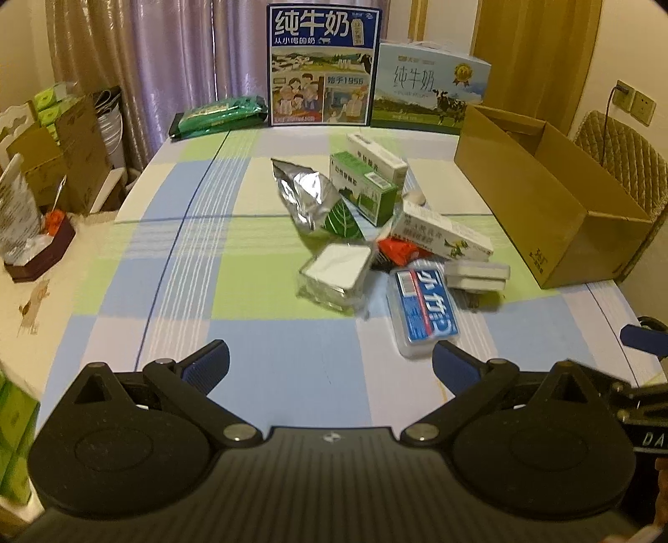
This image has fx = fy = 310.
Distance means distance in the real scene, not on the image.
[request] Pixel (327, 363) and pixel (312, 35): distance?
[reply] 57.9cm
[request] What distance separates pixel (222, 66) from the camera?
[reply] 120.5cm
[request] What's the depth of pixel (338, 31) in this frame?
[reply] 48.2cm
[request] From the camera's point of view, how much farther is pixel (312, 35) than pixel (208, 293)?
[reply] 16.4cm
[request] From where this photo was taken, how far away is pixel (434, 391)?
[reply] 25.3cm
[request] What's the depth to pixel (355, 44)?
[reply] 50.7cm
